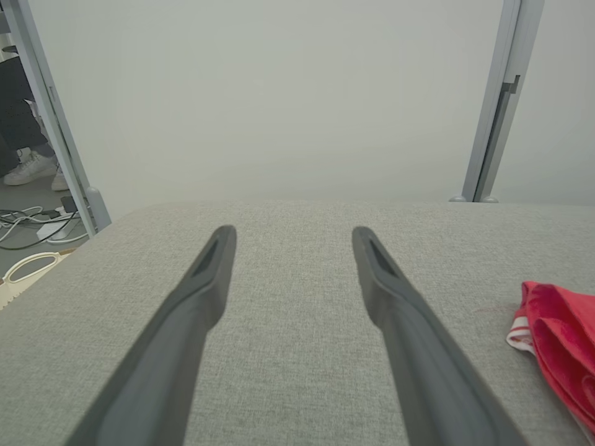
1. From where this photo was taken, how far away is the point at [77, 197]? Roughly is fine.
93 centimetres
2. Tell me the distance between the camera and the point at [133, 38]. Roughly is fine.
65 centimetres
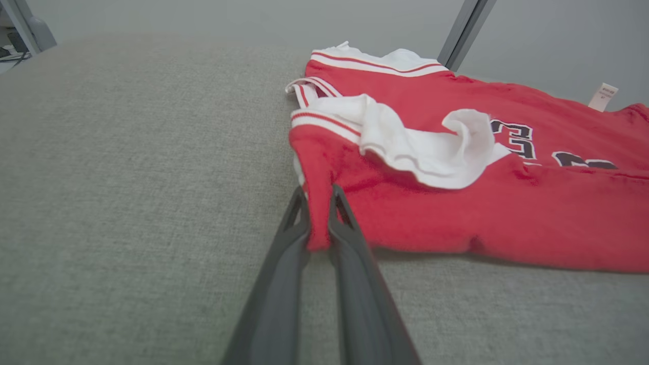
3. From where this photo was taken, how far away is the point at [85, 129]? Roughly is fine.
17 centimetres
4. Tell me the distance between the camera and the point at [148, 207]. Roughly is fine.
13 centimetres
